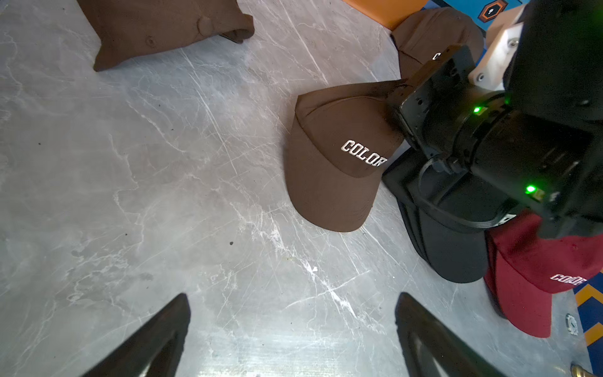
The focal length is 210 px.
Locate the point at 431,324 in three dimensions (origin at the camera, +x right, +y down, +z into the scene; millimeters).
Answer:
(47, 45, 73)

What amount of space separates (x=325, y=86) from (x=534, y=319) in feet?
1.752

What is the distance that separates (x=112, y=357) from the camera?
0.062m

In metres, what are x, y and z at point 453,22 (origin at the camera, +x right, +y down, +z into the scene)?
(0.323, -0.309, 0.428)

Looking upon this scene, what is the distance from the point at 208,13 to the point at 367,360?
429 millimetres

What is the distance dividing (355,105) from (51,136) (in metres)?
0.328

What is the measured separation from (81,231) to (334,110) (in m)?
0.295

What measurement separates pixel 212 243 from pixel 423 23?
57.7 centimetres

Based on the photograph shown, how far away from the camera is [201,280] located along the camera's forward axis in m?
0.232

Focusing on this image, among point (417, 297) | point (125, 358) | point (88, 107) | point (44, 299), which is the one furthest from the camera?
point (417, 297)

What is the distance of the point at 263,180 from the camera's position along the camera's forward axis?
286 mm

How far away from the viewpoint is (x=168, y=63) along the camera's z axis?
0.276m

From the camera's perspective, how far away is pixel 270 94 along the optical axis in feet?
1.062

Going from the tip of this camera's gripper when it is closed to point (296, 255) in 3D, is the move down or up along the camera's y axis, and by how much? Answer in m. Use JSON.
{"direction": "down", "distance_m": 0.036}

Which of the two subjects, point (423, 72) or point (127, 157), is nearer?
point (423, 72)

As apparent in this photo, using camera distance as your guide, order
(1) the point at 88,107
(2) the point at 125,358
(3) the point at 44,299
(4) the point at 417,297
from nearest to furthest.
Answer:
(2) the point at 125,358 → (3) the point at 44,299 → (1) the point at 88,107 → (4) the point at 417,297

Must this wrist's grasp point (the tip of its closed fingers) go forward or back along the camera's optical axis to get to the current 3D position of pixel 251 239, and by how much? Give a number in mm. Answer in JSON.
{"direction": "forward", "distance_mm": 166}

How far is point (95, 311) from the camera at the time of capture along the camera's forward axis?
0.195m

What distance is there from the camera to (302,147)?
289 millimetres

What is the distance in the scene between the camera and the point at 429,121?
0.627 ft

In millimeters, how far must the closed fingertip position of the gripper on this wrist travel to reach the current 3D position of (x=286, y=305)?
186

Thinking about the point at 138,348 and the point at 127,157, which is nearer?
the point at 138,348

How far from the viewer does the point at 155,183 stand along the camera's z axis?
0.238 metres

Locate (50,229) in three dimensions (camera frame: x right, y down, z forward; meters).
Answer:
(-0.229, 0.039, 0.197)

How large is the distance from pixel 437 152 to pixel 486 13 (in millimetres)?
499

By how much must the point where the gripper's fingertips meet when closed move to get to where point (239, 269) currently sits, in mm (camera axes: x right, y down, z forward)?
(-66, 43, 154)

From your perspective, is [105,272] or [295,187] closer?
[105,272]
